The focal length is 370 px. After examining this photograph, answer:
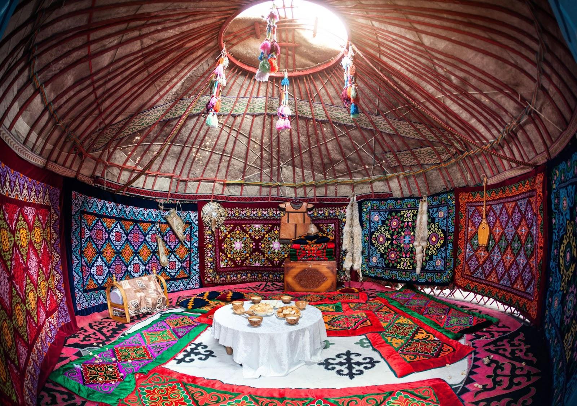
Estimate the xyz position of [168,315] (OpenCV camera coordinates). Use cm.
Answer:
(-151, 142, 465)

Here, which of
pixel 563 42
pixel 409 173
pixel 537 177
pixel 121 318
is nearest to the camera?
pixel 563 42

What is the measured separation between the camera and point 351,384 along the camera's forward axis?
9.50 ft

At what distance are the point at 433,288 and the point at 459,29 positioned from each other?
388cm

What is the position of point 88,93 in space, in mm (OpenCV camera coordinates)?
(-2061, -1126, 3814)

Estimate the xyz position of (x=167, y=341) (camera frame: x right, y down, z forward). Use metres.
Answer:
(-1.23, 1.41, 3.77)

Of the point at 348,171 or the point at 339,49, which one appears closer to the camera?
the point at 339,49

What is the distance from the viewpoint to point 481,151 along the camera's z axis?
4.68 metres

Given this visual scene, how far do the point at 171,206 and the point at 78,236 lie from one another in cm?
177

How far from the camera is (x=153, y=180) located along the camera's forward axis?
6000 mm

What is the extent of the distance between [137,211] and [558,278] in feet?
17.3

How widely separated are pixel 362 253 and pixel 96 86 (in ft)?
15.6

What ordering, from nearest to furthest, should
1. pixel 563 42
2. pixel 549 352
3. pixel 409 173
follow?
pixel 563 42, pixel 549 352, pixel 409 173

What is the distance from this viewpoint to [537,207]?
3689 mm

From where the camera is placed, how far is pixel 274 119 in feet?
19.4

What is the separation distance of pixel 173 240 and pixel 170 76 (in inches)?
110

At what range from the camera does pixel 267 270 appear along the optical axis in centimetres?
674

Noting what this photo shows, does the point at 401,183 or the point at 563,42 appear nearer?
the point at 563,42

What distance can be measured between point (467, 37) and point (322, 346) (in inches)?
122

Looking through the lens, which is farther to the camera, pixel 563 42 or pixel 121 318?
pixel 121 318

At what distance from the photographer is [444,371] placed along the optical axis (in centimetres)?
310

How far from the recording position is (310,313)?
144 inches

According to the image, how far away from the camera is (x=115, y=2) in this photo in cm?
288
